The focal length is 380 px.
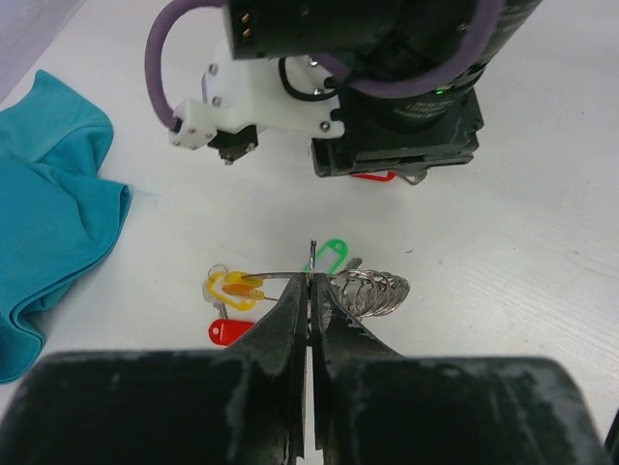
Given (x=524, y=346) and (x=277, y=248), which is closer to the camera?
(x=524, y=346)

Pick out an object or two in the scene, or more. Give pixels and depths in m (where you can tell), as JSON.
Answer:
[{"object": "green-tagged key", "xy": [332, 255], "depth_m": 0.329}, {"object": "red-tagged key", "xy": [230, 330], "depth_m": 0.320}, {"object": "yellow-tagged key", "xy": [241, 303], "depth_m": 0.330}, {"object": "keyring", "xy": [276, 275]}]

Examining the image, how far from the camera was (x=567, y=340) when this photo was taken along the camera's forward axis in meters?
0.277

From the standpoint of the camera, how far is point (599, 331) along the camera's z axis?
0.275 metres

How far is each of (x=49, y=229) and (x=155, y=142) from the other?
0.430 feet

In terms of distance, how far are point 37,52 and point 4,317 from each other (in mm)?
360

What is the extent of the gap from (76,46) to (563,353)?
2.011 feet

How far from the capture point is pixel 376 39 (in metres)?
0.133

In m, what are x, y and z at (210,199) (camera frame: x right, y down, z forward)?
(-0.102, -0.032, 0.368)

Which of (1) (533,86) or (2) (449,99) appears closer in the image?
(2) (449,99)

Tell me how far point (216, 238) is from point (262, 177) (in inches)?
2.87

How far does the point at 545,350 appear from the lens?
277 millimetres

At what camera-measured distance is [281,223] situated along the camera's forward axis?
34.6 centimetres

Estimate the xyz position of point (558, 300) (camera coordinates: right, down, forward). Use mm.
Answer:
(186, 53, 285)

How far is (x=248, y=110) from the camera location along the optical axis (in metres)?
0.178

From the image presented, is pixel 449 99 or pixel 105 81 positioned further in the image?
pixel 105 81

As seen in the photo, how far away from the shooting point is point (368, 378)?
32mm

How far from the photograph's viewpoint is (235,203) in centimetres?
36.1
